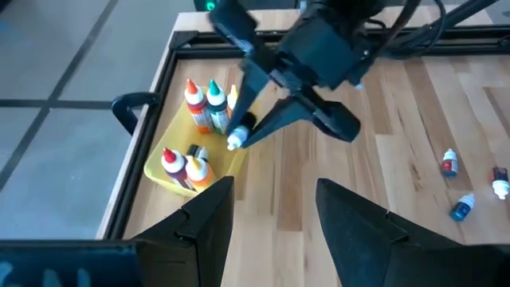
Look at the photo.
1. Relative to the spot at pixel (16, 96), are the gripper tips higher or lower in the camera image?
lower
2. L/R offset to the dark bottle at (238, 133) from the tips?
0.029 m to the left
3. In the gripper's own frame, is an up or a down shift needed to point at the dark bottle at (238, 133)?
down
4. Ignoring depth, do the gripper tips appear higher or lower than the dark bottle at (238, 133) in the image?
lower
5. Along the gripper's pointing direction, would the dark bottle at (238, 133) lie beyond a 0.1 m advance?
yes
